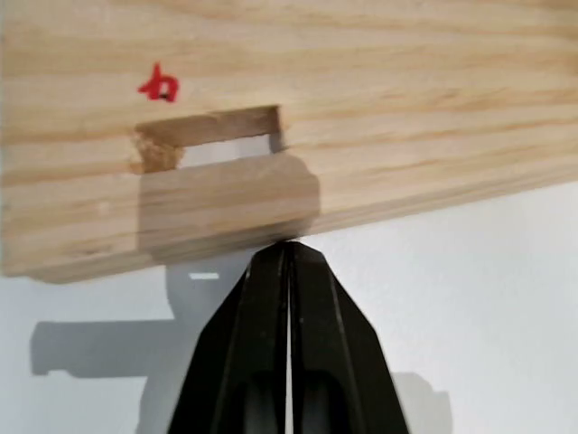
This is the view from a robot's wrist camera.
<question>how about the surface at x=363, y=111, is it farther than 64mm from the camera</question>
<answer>Yes.</answer>
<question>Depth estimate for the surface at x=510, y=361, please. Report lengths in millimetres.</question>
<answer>113</answer>
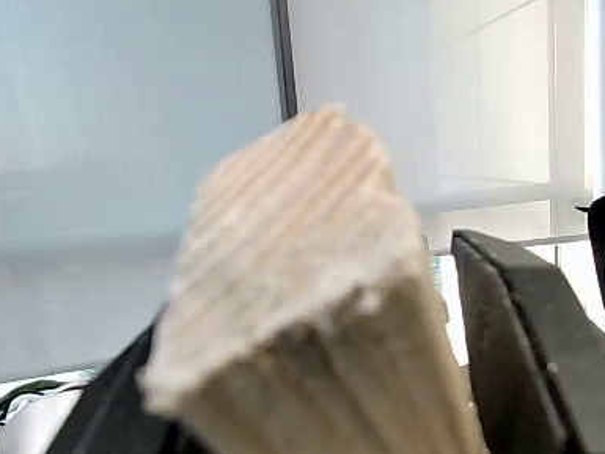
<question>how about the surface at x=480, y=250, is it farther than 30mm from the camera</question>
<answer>Yes.</answer>
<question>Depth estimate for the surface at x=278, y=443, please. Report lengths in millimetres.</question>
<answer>60</answer>
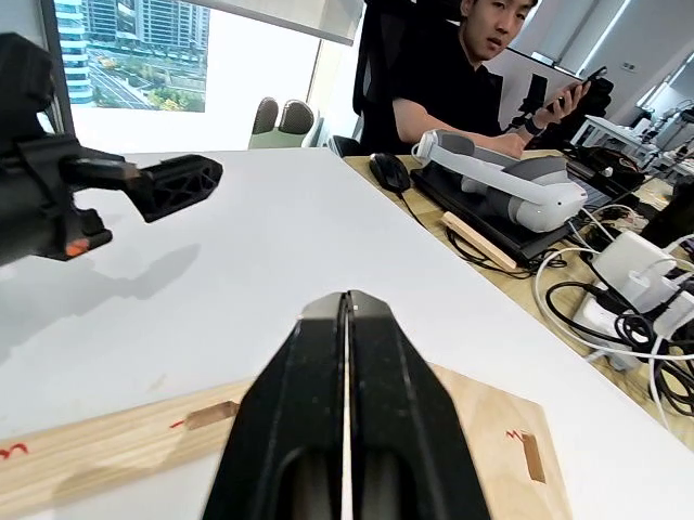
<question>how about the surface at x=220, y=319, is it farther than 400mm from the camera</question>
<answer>No.</answer>
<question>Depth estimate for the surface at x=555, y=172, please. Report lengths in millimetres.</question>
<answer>522</answer>
